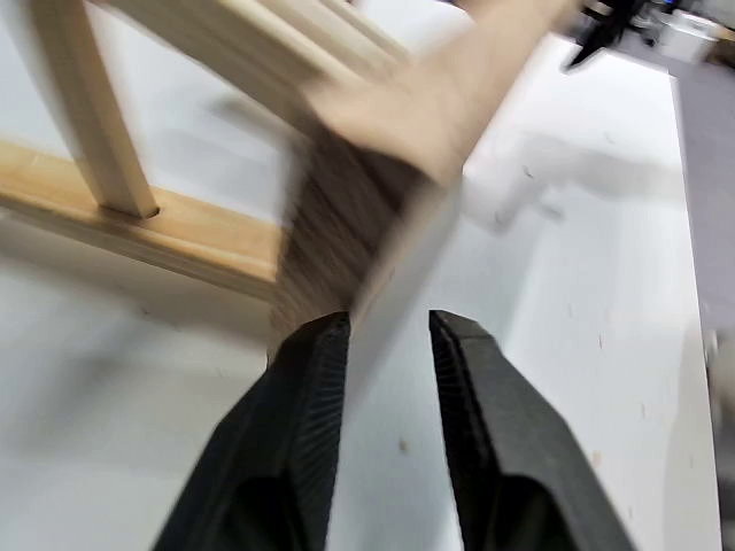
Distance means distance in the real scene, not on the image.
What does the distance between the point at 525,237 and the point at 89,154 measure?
25.8 centimetres

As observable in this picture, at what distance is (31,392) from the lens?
0.15 metres

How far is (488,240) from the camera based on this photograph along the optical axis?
245mm

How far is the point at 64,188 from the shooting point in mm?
191

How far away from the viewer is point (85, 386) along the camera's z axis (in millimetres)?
151

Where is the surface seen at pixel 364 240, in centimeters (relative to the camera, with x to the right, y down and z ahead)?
(-0.4, -1.3, 8.1)

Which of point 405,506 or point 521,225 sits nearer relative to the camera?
point 405,506

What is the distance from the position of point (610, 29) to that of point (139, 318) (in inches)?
13.91

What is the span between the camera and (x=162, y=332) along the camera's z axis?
17.1 cm

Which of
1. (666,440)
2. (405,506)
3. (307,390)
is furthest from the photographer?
(666,440)

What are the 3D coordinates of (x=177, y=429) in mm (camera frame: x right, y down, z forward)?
(-85, 55, 146)

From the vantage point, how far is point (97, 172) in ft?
0.56

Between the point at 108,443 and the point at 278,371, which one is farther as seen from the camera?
the point at 108,443

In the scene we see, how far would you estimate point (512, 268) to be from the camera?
0.759ft

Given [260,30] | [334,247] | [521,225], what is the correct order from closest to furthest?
[334,247]
[260,30]
[521,225]

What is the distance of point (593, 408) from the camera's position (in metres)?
0.18

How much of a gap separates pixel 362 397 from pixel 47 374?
13.9 centimetres

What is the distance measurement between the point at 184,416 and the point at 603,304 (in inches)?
9.50

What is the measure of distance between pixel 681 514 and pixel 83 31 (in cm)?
30.8

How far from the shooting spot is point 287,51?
114 mm

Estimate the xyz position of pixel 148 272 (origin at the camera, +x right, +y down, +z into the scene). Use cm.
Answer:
(-12.6, -1.4, 19.0)

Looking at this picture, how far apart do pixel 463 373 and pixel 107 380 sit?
163 millimetres

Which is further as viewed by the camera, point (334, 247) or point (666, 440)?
point (666, 440)
